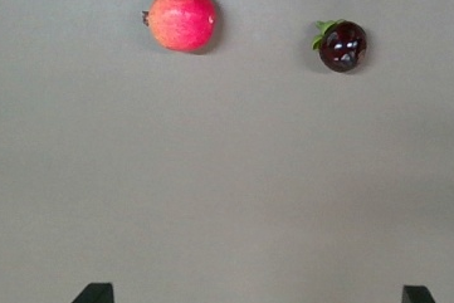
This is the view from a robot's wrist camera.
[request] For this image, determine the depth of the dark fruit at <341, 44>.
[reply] I'd estimate 571mm.
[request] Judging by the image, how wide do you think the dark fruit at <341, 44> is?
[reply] 64mm wide.
